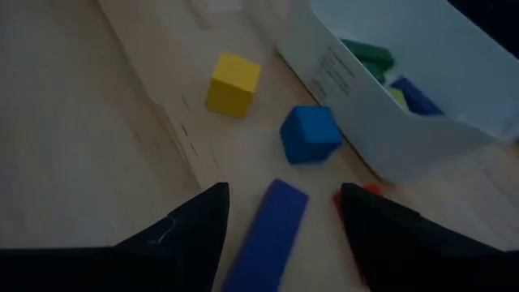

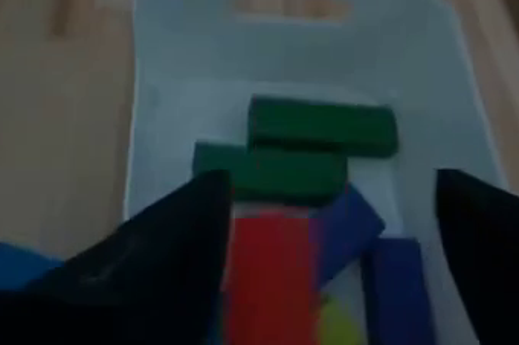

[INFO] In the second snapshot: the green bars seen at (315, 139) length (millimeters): 76
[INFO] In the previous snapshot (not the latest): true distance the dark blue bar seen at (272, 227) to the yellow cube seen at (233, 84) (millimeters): 92
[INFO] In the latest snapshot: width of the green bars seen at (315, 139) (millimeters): 26
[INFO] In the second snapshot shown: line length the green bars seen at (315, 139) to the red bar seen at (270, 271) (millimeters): 75
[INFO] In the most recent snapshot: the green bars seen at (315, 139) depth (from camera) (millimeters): 246
